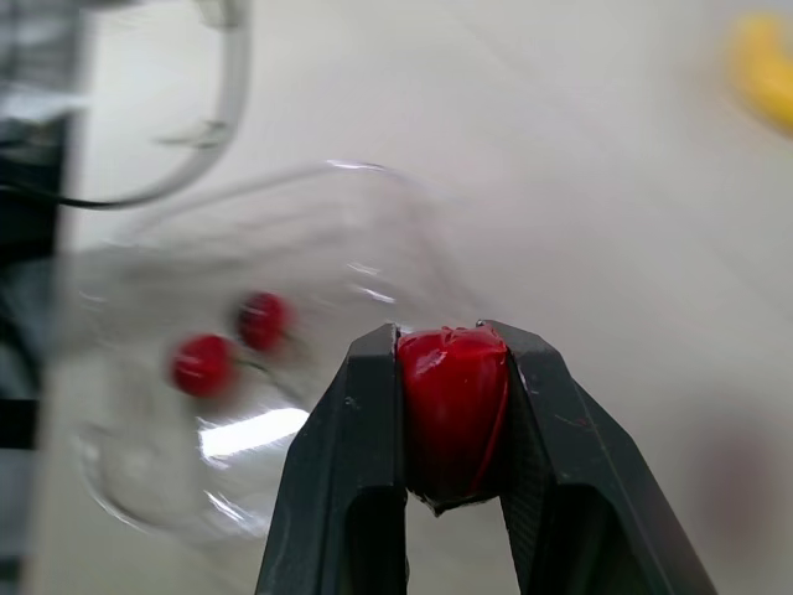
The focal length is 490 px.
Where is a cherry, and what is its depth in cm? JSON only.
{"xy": [202, 365], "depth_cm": 23.7}
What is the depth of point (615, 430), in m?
0.06
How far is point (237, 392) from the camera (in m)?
0.25
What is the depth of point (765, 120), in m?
0.36
